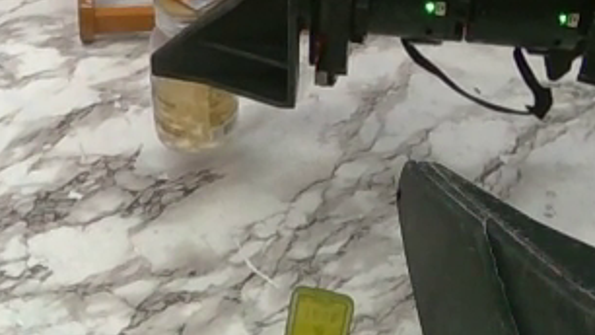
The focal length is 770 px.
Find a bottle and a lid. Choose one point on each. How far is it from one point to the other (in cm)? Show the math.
Bottle: at (195, 113), depth ≈ 42.8 cm
Lid: at (319, 316), depth ≈ 34.8 cm
Difference in the image plane ≈ 10.7 cm
Depth difference = 42.8 - 34.8 = 8.0 cm
Total distance = √(difference in the image plane² + depth difference²) = √(10.7² + 8.0²) = 13.4 cm
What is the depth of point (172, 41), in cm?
39.3
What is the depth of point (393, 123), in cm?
52.2
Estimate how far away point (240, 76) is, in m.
0.390
